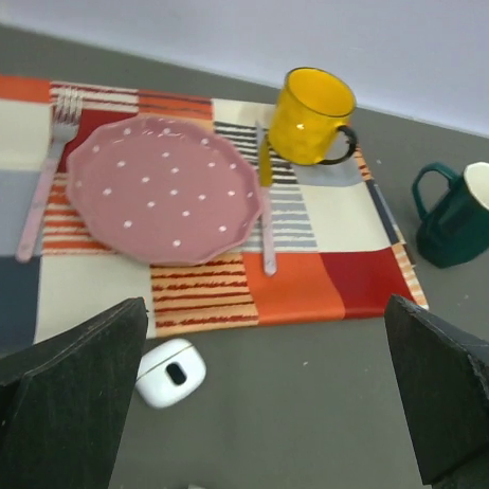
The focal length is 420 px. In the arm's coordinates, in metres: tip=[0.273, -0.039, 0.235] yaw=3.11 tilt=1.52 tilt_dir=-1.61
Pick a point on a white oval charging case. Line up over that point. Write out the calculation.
White oval charging case: pixel (173, 369)
Going straight down, the gripper lands at: (183, 444)
Gap right in the picture ≈ -0.018 m
Gap up in the picture ≈ 0.047 m
Picture right, in the arm's axes = (cos(yaw), sin(yaw)) = (cos(3.11), sin(3.11)) = (-1.000, 0.032)
Picture up, in the arm's axes = (-sin(yaw), cos(yaw)) = (-0.032, -1.000)
Move = gap right × picture right + gap up × picture up = -0.018 × (-1.000, 0.032) + 0.047 × (-0.032, -1.000) = (0.016, -0.048) m
New position = tip + move = (0.273, -0.039) + (0.016, -0.048) = (0.289, -0.087) m
Length of the move = √(0.016² + (-0.048)²) = 0.051 m
Lined up already (within 0.02 m)? 0.051 ≥ 0.02, so no
